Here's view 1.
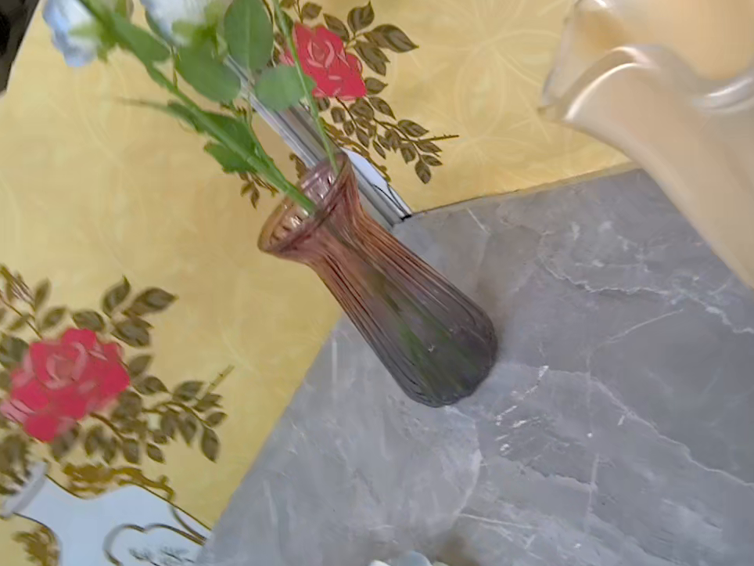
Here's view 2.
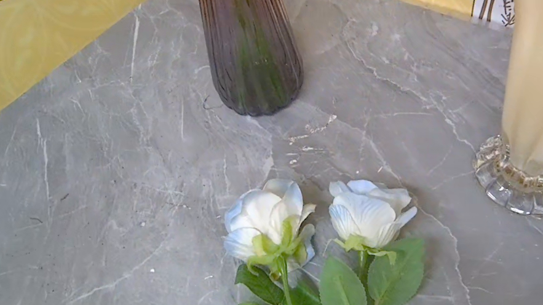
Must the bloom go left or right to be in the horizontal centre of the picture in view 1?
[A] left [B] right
[B]

